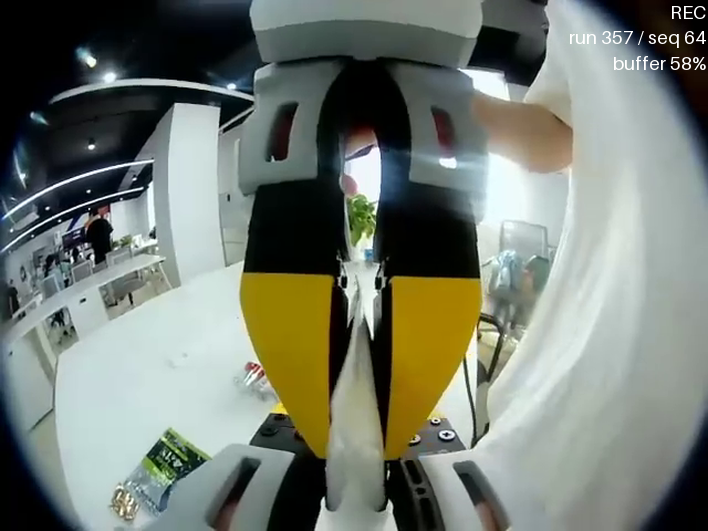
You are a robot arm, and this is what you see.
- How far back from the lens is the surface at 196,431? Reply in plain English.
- I'd say 24.9 centimetres.
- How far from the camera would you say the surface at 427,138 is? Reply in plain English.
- I'd estimate 5.2 centimetres.
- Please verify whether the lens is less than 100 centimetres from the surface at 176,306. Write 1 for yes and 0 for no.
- 1
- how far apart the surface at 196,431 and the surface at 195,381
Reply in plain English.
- My estimate is 13.4 centimetres.
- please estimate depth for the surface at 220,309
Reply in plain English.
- That's 65.1 centimetres.
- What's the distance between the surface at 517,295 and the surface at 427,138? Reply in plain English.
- They're about 167.0 centimetres apart.
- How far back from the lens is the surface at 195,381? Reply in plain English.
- The camera is 35.5 centimetres from the surface at 195,381.
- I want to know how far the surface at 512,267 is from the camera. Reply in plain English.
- The surface at 512,267 sits about 133.1 centimetres away.
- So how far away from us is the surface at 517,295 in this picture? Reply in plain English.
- It's about 134.7 centimetres away.
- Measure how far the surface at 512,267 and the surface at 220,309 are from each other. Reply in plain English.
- Roughly 163.1 centimetres in a straight line.
